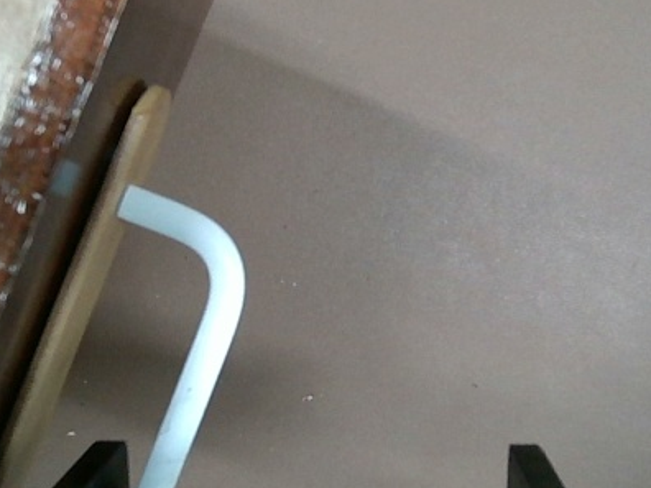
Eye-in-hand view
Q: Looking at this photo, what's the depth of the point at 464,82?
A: 27.9 cm
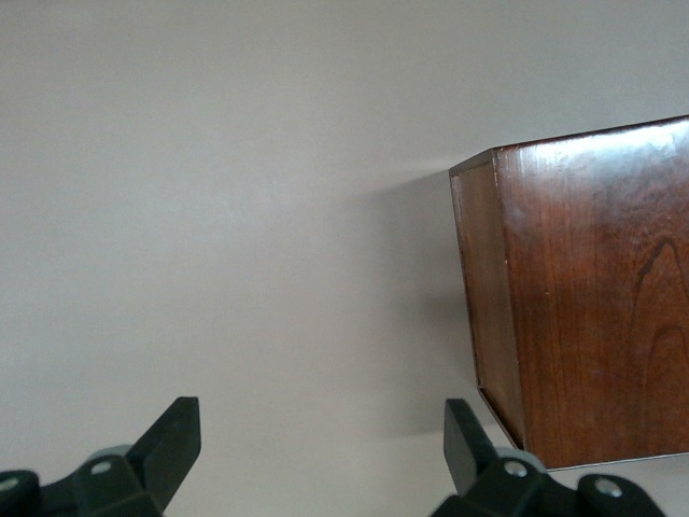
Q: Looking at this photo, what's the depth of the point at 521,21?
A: 58.1 cm
